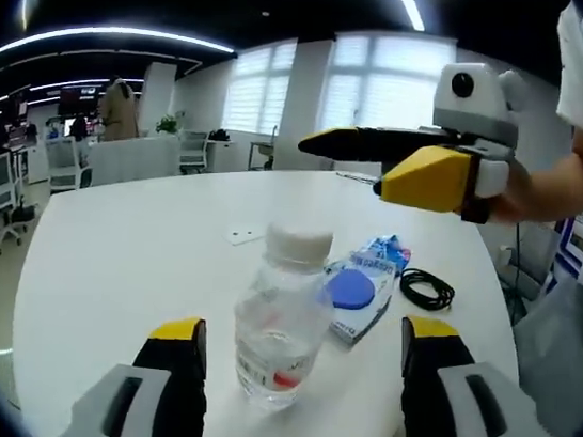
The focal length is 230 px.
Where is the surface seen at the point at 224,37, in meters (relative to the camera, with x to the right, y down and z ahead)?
(-1.401, -3.619, 3.292)

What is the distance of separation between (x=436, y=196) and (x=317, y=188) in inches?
38.43

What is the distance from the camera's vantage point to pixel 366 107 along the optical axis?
245.7 cm

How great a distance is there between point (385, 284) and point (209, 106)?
17.334ft

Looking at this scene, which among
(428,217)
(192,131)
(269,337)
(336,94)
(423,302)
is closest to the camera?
(269,337)

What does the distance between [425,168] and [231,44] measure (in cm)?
513.6

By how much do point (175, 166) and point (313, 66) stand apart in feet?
9.209

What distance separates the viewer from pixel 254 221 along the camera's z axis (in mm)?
552

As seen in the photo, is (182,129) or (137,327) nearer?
(137,327)

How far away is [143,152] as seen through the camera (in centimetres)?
84.4

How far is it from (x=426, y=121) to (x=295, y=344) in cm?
271.4

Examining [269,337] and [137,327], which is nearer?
[269,337]

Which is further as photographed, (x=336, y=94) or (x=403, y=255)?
(x=336, y=94)

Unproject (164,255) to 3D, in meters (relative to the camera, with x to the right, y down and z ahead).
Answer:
(-0.221, 0.064, 0.344)

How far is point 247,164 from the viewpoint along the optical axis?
3.483m

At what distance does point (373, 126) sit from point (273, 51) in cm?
237.4

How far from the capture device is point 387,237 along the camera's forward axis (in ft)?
1.894

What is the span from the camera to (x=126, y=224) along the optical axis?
0.410 metres

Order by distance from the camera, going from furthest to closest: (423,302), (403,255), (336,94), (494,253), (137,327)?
(336,94) > (494,253) > (403,255) > (423,302) > (137,327)

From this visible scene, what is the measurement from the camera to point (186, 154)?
9.694ft

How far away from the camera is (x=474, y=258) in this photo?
546 millimetres

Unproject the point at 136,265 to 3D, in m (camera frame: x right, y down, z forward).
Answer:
(-0.256, 0.075, 0.299)

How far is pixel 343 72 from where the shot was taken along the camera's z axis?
8.342ft
